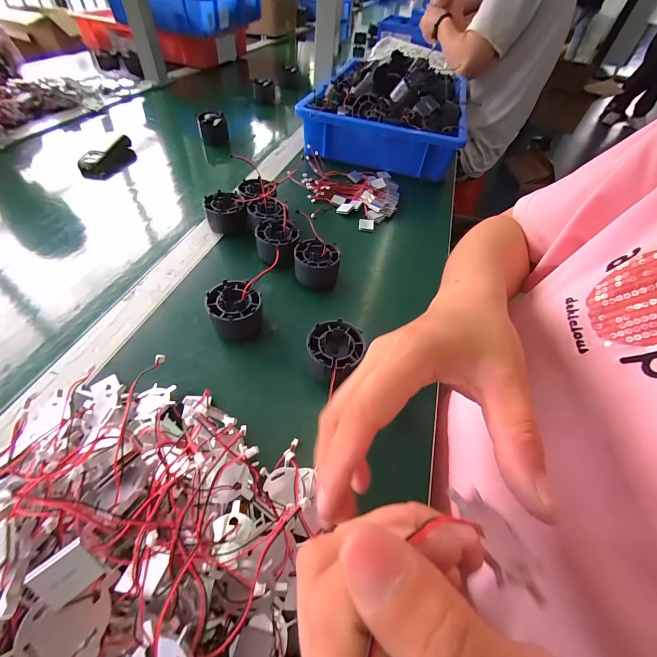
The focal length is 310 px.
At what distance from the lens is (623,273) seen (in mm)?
173

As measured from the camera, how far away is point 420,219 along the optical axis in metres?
0.581

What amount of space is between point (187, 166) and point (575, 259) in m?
1.033

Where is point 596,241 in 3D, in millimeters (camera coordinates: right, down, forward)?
(178, -57, 206)

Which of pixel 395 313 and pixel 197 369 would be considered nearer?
pixel 197 369

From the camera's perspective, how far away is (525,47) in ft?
2.999

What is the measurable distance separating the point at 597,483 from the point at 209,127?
27.68 inches

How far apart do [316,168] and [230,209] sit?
0.697ft

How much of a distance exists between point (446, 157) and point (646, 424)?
1.640 feet

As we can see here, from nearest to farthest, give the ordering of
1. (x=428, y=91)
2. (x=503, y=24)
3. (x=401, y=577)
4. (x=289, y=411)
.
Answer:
(x=401, y=577), (x=289, y=411), (x=428, y=91), (x=503, y=24)

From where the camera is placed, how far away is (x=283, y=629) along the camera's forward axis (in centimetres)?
18.0

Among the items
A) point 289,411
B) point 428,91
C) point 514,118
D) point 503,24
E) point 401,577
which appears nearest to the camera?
point 401,577

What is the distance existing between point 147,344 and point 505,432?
1.002 ft

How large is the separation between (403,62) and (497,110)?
22.74 inches

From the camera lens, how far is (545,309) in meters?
0.212

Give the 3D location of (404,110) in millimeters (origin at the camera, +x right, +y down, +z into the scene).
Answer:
(127, -365, 519)

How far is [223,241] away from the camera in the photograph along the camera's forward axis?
1.329 feet

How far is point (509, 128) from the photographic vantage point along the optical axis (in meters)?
1.062

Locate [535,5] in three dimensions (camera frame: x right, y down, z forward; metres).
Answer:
(0.557, -0.866, 0.835)

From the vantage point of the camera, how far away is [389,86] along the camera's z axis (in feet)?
1.882

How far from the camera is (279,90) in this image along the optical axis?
84.2cm

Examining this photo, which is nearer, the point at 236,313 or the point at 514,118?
the point at 236,313

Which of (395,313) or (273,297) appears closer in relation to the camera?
(273,297)
